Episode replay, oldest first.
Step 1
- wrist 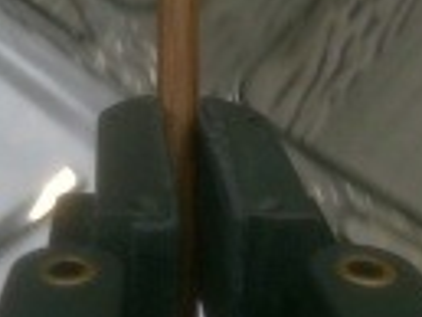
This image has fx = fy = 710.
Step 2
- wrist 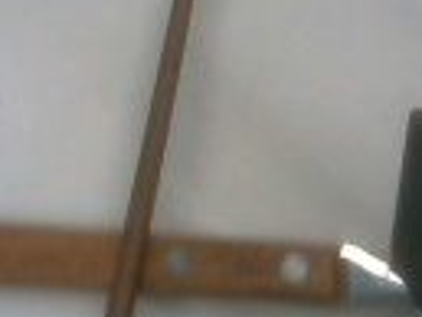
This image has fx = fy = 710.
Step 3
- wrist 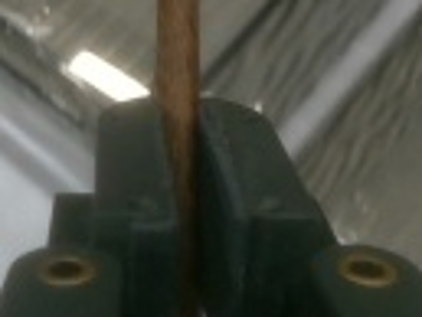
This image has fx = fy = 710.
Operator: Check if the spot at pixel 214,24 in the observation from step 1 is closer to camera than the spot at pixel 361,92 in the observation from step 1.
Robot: Yes.
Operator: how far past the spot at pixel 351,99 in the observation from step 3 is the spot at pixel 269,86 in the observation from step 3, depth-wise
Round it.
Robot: Roughly 0.04 m.
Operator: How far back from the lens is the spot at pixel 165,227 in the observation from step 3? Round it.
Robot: Roughly 0.07 m.
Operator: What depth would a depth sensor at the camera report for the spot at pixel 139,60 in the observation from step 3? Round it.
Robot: Roughly 0.27 m.
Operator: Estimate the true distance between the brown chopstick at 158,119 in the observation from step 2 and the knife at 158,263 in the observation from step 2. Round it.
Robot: Roughly 0.04 m.
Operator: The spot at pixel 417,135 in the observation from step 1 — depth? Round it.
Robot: Roughly 0.24 m.
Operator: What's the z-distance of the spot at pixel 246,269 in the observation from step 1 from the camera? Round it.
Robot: Roughly 0.07 m.
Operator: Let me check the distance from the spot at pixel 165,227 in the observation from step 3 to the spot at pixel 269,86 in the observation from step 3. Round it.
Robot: Roughly 0.15 m.
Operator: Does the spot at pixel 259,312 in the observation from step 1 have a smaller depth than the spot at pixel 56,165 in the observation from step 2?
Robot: Yes.
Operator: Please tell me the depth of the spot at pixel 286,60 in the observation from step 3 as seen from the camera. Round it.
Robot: Roughly 0.21 m.
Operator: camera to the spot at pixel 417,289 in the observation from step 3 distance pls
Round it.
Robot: Roughly 0.07 m.
